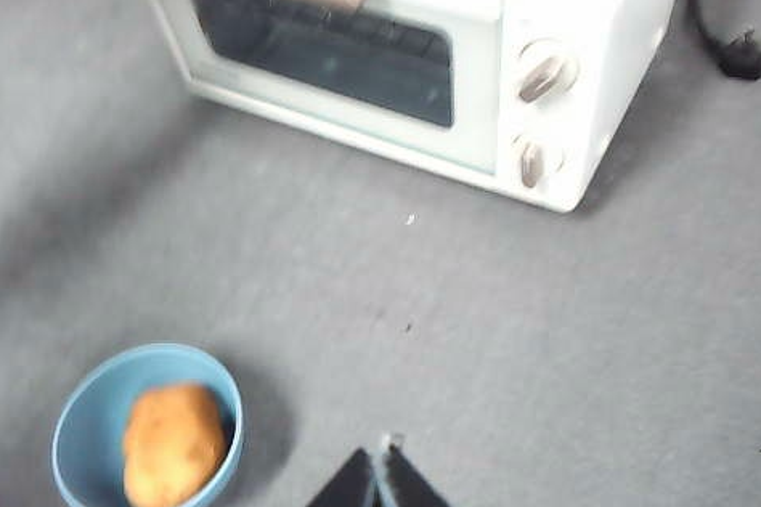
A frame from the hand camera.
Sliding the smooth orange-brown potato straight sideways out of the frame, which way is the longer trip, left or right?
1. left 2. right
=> 2
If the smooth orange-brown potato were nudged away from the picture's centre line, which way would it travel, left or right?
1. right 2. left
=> 2
